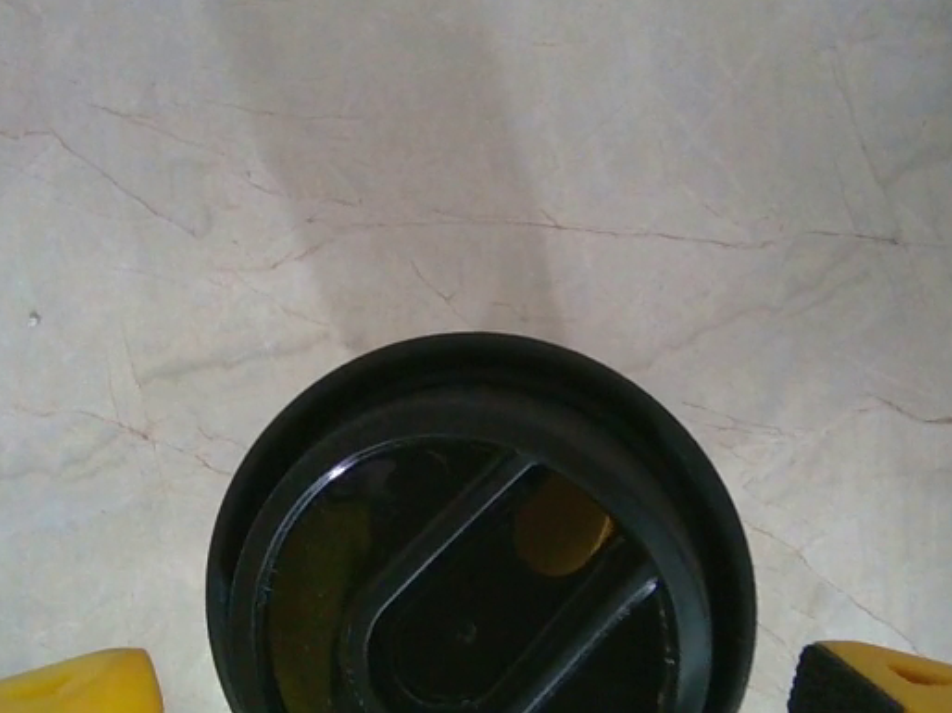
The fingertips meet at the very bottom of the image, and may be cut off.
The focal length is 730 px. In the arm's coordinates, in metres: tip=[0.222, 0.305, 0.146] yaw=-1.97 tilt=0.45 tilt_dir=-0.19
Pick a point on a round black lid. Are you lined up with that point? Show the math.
Round black lid: at (478, 597)
Where the gripper would land: (487, 643)
Error right in the image ≈ -0.002 m
Error up in the image ≈ 0.007 m
Image right, in the arm's axes = (cos(yaw), sin(yaw)) = (cos(-1.97), sin(-1.97)) = (-0.389, -0.921)
Image up, in the arm's axes = (-sin(yaw), cos(yaw)) = (0.921, -0.389)
Move = error right × image right + error up × image up = -0.002 × (-0.389, -0.921) + 0.007 × (0.921, -0.389) = (0.007, -0.001) m
New position = tip + move = (0.222, 0.305) + (0.007, -0.001) = (0.229, 0.304) m
Length of the move = √(0.007² + (-0.001)²) = 0.007 m
Lined up (within 0.02 m)? 0.007 < 0.02, so yes
